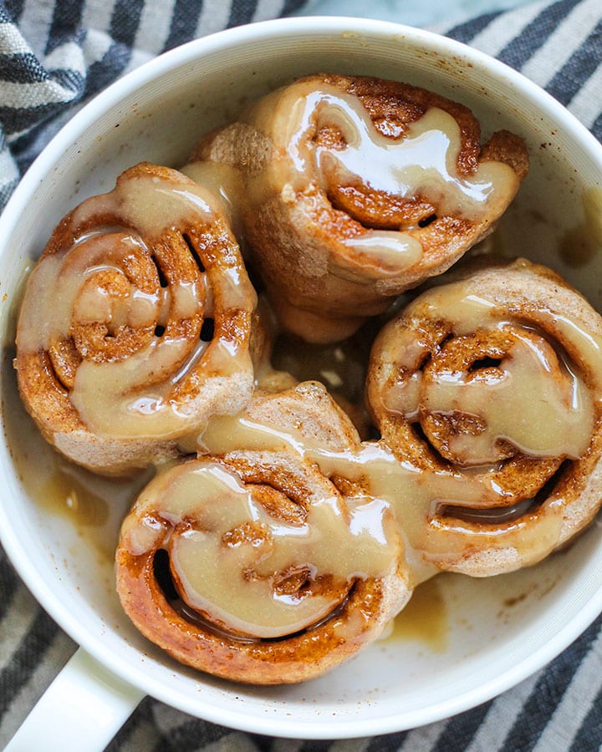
**Question:** Estimate the glazed cinnamon roll at <359, 192>'s real width, not how big it looks in the image. Round it.
**Answer:** 3 in

**Question:** Camera distance of the glazed cinnamon roll at <359, 192>? Round it.
**Answer:** 14 in

